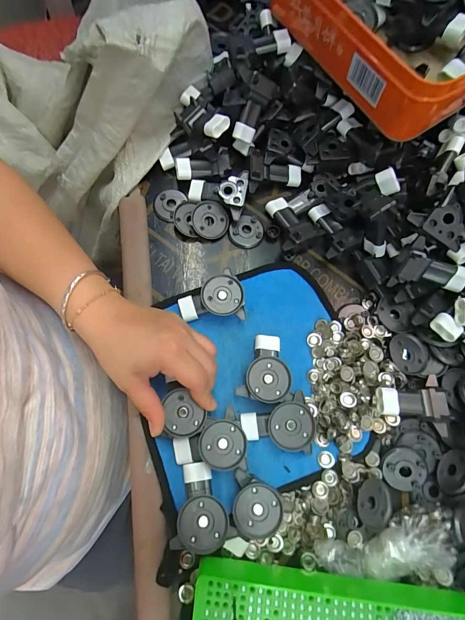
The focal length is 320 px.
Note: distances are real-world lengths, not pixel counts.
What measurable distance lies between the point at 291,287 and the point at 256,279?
40 millimetres

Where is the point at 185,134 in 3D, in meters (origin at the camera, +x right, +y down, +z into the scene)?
(-0.056, -0.203, 0.371)

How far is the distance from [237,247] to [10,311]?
23.6 centimetres

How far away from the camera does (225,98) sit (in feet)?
1.18

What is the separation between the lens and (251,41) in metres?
0.36

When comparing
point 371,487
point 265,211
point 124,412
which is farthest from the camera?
point 265,211

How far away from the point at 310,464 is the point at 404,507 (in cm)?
9.8

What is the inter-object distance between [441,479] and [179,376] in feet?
0.90

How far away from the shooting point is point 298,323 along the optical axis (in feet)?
1.15

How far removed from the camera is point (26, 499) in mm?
251

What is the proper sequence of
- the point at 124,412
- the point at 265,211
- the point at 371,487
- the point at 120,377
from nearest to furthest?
the point at 120,377 → the point at 371,487 → the point at 124,412 → the point at 265,211

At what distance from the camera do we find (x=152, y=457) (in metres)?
0.29

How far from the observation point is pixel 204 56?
1.184 ft

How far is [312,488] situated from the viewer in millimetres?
303

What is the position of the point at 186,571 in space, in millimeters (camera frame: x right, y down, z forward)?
(-41, 232, 281)

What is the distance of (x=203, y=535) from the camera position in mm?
266

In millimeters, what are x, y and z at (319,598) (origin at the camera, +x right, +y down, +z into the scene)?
(71, 239, 269)

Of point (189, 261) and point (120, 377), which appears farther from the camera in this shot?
point (189, 261)

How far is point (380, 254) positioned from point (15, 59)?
766 mm

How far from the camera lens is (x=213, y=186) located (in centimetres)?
36.5

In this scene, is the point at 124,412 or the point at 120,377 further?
the point at 124,412

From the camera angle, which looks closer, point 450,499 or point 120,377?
point 120,377

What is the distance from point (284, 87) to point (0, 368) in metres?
0.39
